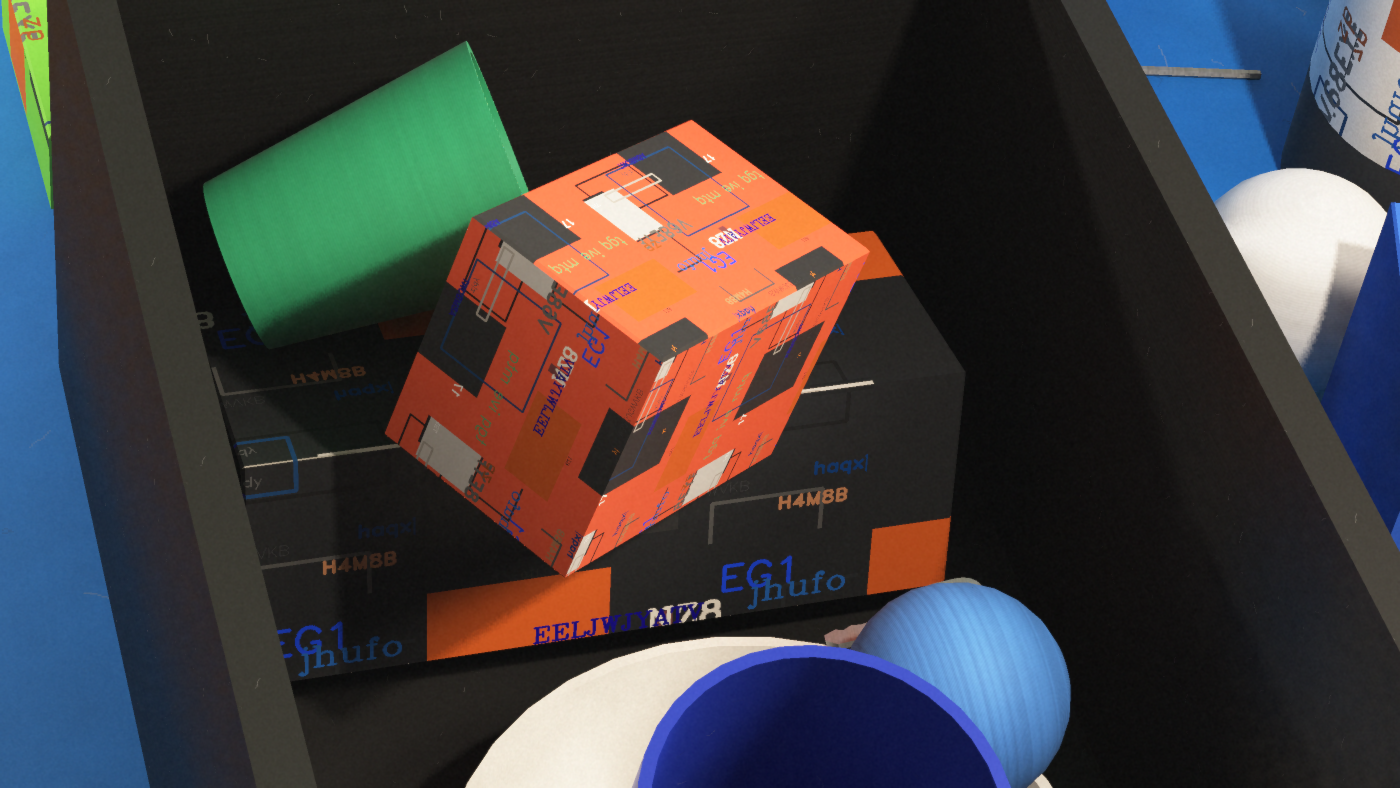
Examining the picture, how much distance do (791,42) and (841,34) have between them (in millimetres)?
15

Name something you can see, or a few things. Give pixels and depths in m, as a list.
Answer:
- cup (364, 204): 0.877 m

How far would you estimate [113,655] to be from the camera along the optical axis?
93.4 centimetres

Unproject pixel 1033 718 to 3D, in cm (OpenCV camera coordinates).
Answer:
(8.0, 7.8, 84.2)

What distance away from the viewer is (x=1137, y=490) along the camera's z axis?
890mm

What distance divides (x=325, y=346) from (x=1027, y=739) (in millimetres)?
214

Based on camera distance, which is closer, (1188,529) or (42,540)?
(1188,529)

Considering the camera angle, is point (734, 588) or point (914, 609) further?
point (734, 588)

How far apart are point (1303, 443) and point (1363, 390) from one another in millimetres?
181

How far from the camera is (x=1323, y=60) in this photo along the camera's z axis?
107.5 cm

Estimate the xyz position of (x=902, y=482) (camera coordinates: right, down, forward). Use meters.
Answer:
(0.054, 0.024, 0.933)

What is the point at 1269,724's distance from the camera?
83.0 cm

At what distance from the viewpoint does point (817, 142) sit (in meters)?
1.005

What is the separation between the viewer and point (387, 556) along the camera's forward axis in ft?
2.941

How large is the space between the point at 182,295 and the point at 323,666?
15.2 cm

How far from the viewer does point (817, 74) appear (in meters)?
0.984

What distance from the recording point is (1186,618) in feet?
2.855

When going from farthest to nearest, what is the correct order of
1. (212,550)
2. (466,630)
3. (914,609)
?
(466,630) > (914,609) > (212,550)
